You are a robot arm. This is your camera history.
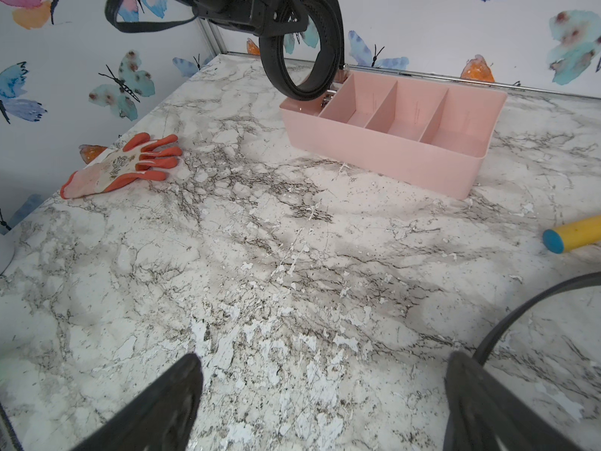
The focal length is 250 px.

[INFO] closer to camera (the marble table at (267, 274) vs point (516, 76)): the marble table at (267, 274)
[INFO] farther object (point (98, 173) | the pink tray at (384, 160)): point (98, 173)
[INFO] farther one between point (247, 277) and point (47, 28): point (47, 28)
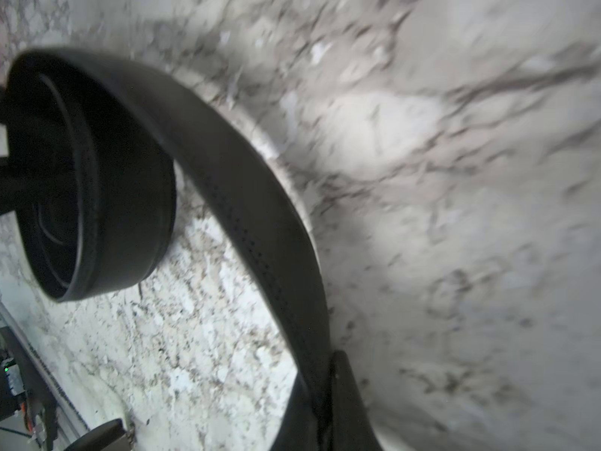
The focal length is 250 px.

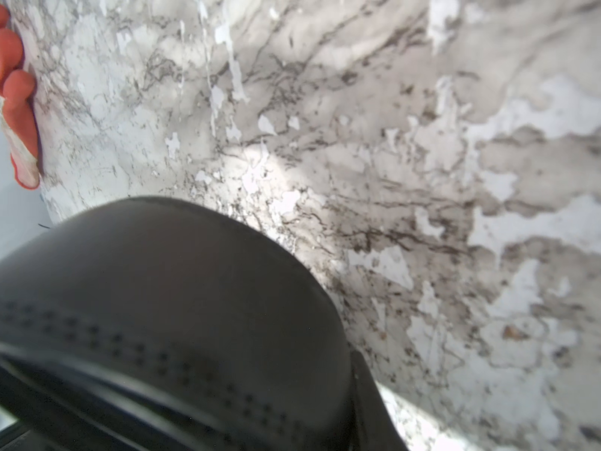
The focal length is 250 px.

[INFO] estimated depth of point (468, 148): 6 cm
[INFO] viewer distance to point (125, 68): 15 cm
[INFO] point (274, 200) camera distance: 10 cm
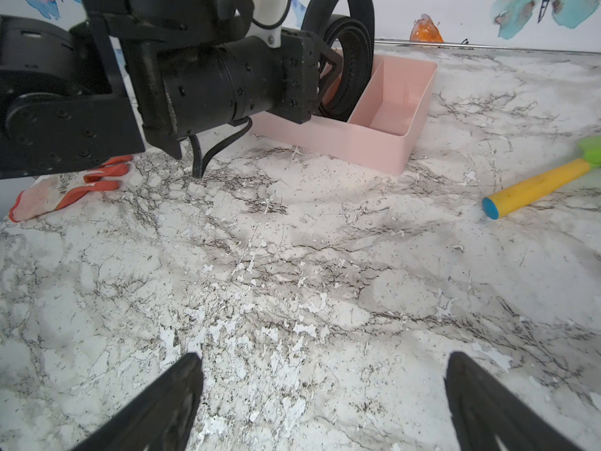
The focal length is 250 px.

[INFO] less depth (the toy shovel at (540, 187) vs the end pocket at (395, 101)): the toy shovel
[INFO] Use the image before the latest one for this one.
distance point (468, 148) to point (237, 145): 8 cm
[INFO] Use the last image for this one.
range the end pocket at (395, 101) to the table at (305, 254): 24 cm
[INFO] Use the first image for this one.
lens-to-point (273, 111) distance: 51 cm
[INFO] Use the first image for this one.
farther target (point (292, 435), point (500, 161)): point (500, 161)
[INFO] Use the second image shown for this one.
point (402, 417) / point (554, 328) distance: 5 cm
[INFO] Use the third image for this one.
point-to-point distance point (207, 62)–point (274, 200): 6 cm
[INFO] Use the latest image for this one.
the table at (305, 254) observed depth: 32 cm
